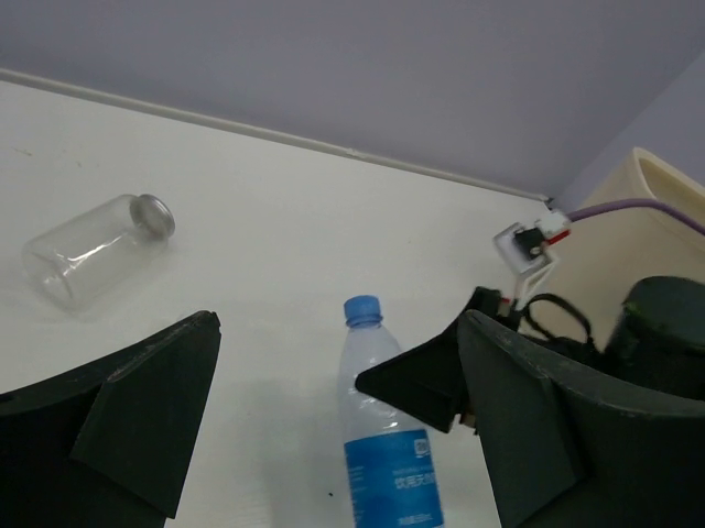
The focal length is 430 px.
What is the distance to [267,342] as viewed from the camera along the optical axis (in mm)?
468

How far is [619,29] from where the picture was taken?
729mm

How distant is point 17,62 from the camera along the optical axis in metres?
0.590

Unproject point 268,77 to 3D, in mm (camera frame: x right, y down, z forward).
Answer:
(-139, -306, 679)

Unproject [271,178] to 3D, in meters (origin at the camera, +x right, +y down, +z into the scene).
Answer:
(-0.126, -0.138, 0.648)

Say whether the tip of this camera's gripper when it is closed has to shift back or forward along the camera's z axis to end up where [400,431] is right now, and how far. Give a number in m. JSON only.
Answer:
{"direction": "forward", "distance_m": 0.138}

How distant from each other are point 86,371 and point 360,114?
741mm

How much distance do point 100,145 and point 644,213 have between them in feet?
2.222

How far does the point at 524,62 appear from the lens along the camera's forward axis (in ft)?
2.450

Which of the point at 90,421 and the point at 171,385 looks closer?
the point at 90,421

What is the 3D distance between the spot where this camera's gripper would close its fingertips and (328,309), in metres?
0.387

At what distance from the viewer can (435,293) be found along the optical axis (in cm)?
63.8

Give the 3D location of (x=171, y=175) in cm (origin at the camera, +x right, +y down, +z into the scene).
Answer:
(-24.4, -12.5, 56.7)

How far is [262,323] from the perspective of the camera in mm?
482

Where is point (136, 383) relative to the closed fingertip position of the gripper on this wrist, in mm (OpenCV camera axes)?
(-43, 9, -55)

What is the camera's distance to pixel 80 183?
499 mm

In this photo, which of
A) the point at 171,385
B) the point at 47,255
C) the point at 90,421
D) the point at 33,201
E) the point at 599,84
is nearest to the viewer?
the point at 90,421

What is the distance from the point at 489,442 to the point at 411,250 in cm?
56.7

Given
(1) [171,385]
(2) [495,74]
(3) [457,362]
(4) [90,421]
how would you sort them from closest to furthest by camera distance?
1. (4) [90,421]
2. (1) [171,385]
3. (3) [457,362]
4. (2) [495,74]

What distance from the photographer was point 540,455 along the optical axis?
0.086 meters

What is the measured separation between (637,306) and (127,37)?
68.6 cm

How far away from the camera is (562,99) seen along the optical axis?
825 millimetres

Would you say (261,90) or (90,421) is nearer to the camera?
(90,421)

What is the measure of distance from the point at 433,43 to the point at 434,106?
0.117 meters

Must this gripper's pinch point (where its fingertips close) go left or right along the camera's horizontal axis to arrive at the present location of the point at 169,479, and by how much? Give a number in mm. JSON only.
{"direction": "left", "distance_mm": 43}

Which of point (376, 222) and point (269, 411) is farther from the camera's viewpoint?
point (376, 222)

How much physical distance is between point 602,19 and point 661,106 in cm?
26.0
